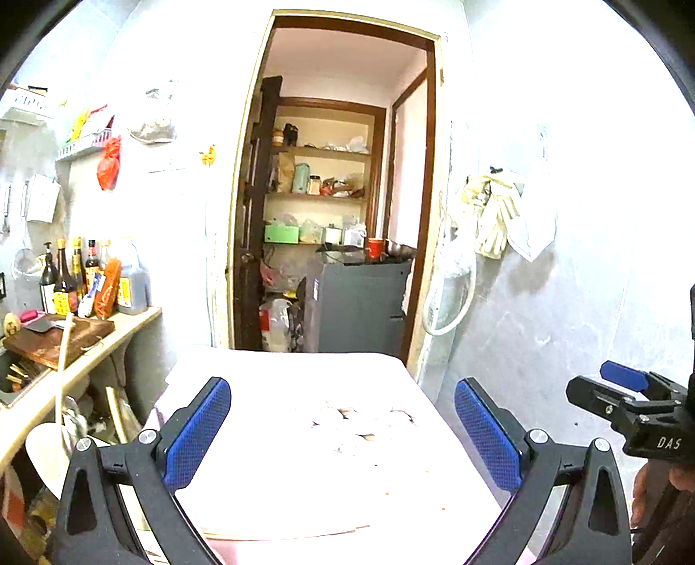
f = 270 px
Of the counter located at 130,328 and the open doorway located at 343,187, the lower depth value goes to the counter.
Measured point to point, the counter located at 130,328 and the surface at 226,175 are 53.4 centimetres apart.
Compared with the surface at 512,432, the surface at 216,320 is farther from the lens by 74.6 centimetres.
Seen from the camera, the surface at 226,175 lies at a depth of 69.6 centimetres.
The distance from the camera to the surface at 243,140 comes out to 69.6 centimetres.
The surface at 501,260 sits 68.6 centimetres from the camera.
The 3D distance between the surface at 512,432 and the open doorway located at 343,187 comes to 211.7 centimetres.
